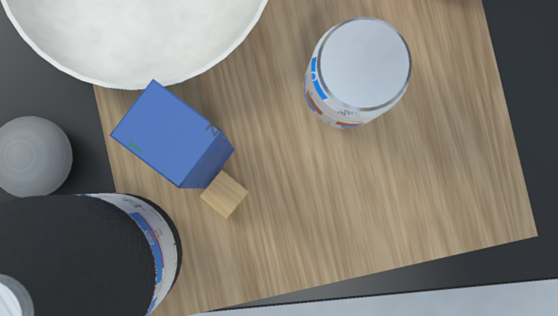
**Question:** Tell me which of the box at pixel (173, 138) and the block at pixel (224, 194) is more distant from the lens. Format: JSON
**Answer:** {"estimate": "block"}

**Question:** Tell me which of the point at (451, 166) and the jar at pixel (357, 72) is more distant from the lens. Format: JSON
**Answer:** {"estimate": "point at (451, 166)"}

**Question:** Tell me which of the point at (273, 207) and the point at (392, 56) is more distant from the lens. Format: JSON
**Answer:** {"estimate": "point at (273, 207)"}

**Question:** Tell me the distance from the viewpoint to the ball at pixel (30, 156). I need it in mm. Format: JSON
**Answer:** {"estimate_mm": 563}

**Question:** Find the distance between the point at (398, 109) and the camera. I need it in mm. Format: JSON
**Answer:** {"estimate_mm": 625}

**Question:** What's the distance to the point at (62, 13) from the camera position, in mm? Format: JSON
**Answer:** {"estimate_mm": 604}

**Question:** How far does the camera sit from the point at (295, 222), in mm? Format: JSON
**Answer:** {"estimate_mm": 620}

